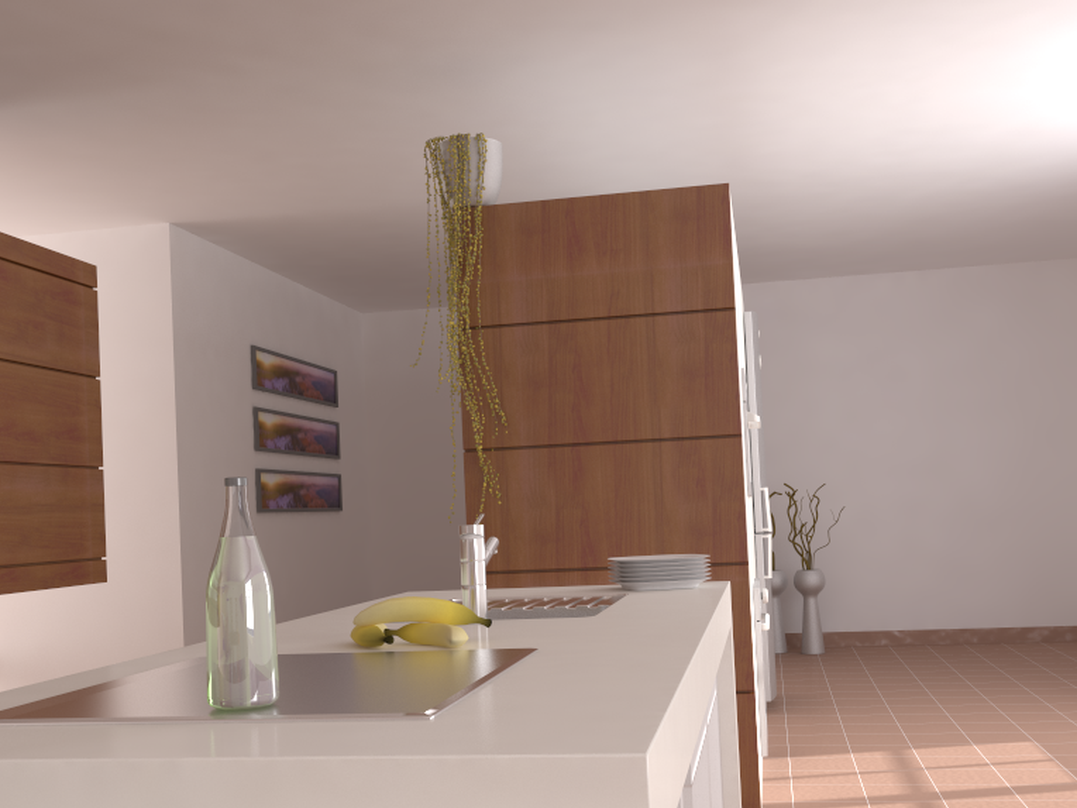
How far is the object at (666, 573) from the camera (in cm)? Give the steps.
Edge pixels: (609, 573), (711, 574)
Actual size ≈ 23.7 cm
Size in pixels = √((711 − 609)² + (574 − 573)²) = 102 px
Focal length ≈ 1250 px
Depth = focal length × actual size ÷ size in pixels = 1250 × 23.7 ÷ 102 = 290.4 cm
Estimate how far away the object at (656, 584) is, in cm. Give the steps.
Edge pixels: (620, 587), (704, 582)
Actual size ≈ 19.7 cm
Size in pixels = √((704 − 620)² + (587 − 582)²) = 84 px
Depth = focal length × actual size ÷ size in pixels = 1250 × 19.7 ÷ 84 = 293.2 cm
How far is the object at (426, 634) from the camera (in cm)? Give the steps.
Edge pixels: (385, 632), (467, 640)
Actual size ≈ 11.9 cm
Size in pixels = √((467 − 385)² + (640 − 632)²) = 82 px
Depth = focal length × actual size ÷ size in pixels = 1250 × 11.9 ÷ 82 = 181.4 cm
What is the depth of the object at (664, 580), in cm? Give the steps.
Edge pixels: (609, 580), (709, 578)
Actual size ≈ 23.3 cm
Size in pixels = √((709 − 609)² + (580 − 578)²) = 100 px
Depth = focal length × actual size ÷ size in pixels = 1250 × 23.3 ÷ 100 = 291.2 cm
